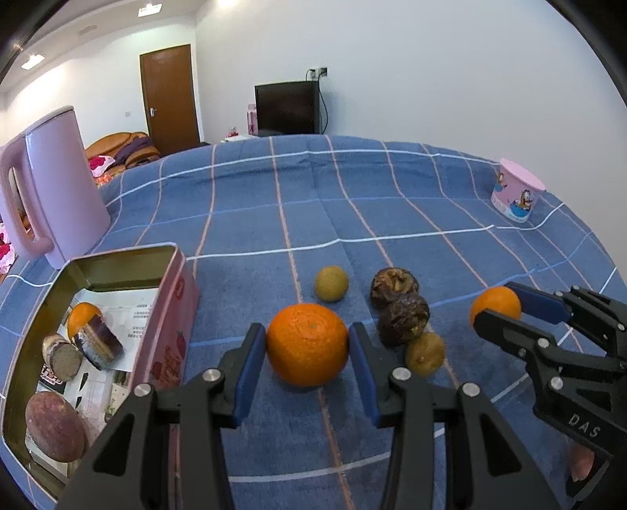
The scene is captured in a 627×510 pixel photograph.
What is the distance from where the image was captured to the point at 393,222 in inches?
10.40

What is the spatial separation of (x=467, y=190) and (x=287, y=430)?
1.465 ft

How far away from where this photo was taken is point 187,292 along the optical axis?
15.8 centimetres

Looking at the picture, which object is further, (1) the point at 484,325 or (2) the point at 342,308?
(2) the point at 342,308

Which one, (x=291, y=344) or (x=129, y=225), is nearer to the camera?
(x=291, y=344)

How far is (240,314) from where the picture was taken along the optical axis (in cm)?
17.0

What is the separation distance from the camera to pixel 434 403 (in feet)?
0.207

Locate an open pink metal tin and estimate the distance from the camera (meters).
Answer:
(173, 314), 0.132 meters

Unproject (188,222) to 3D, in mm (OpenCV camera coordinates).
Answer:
(-145, -56, 267)

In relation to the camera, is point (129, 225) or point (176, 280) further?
point (129, 225)

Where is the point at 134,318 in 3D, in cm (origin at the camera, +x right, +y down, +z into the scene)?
(-14.4, 4.2, 16.0)

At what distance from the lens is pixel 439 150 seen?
1.160 ft

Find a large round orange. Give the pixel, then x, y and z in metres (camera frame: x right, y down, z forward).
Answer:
[308,344], at (0.001, 0.036, 0.110)

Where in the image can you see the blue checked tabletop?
(392, 204)

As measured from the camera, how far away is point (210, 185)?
0.307 m

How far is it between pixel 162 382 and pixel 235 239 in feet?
0.532

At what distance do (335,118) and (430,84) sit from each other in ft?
2.368

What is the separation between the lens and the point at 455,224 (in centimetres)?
26.8

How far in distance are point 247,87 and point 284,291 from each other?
8.745 feet

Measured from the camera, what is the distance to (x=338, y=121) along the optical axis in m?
1.366
